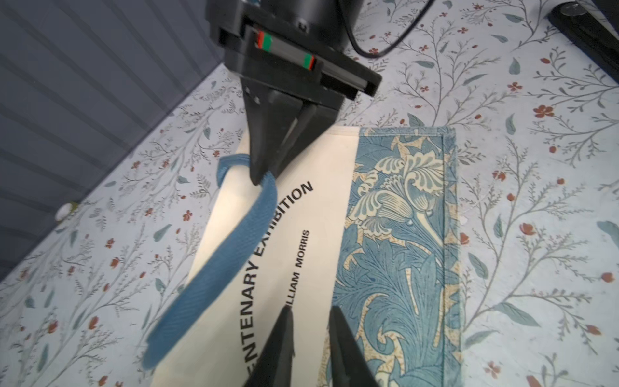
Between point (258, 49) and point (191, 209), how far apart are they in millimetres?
292

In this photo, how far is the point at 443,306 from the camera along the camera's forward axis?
20.1 cm

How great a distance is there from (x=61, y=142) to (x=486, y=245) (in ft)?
2.17

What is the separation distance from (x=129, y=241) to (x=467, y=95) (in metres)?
0.53

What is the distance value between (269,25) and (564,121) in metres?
0.33

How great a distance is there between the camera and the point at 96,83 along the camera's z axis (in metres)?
0.40

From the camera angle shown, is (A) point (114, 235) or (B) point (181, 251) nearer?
(B) point (181, 251)

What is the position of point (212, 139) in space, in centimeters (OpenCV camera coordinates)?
(-17.6, -9.1, 39.5)

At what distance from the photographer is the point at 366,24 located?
1.377 feet

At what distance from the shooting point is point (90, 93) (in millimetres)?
397

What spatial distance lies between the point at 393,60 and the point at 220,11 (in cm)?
33.3

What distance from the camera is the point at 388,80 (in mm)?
342

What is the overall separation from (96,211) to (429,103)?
0.57m

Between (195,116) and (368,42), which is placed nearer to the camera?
(368,42)

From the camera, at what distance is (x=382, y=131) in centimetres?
30.2

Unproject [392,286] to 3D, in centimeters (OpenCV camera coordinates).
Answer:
(8.2, 8.6, 21.8)

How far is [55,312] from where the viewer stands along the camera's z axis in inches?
12.57

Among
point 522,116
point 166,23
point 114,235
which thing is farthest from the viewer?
point 166,23

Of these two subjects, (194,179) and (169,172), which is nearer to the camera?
(194,179)

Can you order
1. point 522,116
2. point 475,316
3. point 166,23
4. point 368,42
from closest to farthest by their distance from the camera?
point 475,316, point 522,116, point 368,42, point 166,23

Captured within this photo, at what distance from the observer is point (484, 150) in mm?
254

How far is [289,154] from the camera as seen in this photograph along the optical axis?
16.4 centimetres

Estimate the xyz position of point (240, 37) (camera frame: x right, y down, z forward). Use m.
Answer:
(-0.032, -0.068, 0.102)
